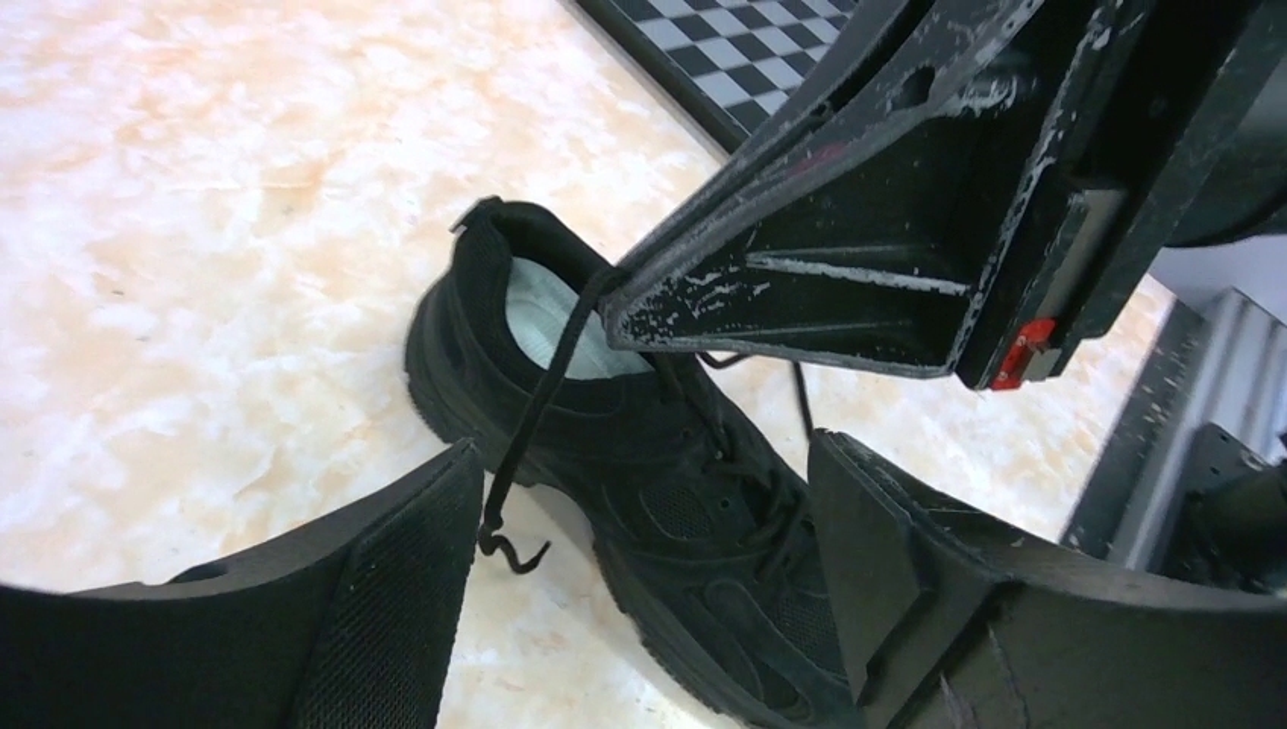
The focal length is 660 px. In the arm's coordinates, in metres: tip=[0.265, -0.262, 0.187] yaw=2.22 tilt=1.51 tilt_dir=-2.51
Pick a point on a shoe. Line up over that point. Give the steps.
Shoe: at (597, 421)
Going straight down, the gripper lands at: (551, 637)
Gap right in the picture ≈ -0.001 m
Gap up in the picture ≈ 0.055 m
Picture right, in the arm's axes = (cos(yaw), sin(yaw)) = (cos(2.22), sin(2.22)) = (-0.605, 0.797)
Picture up, in the arm's axes = (-sin(yaw), cos(yaw)) = (-0.797, -0.605)
Move = gap right × picture right + gap up × picture up = -0.001 × (-0.605, 0.797) + 0.055 × (-0.797, -0.605) = (-0.043, -0.034) m
New position = tip + move = (0.265, -0.262) + (-0.043, -0.034) = (0.222, -0.296) m
Length of the move = √((-0.043)² + (-0.034)²) = 0.055 m
Lined up to begin with (within 0.02 m)? 0.055 ≥ 0.02, so no
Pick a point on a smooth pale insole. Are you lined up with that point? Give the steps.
Smooth pale insole: at (538, 296)
Going straight down, the gripper lands at: (551, 637)
Gap right in the picture ≈ -0.028 m
Gap up in the picture ≈ 0.120 m
Picture right, in the arm's axes = (cos(yaw), sin(yaw)) = (cos(2.22), sin(2.22)) = (-0.605, 0.797)
Picture up, in the arm's axes = (-sin(yaw), cos(yaw)) = (-0.797, -0.605)
Move = gap right × picture right + gap up × picture up = -0.028 × (-0.605, 0.797) + 0.120 × (-0.797, -0.605) = (-0.079, -0.095) m
New position = tip + move = (0.265, -0.262) + (-0.079, -0.095) = (0.186, -0.357) m
Length of the move = √((-0.079)² + (-0.095)²) = 0.124 m
Lined up (within 0.02 m)? 0.124 ≥ 0.02, so no
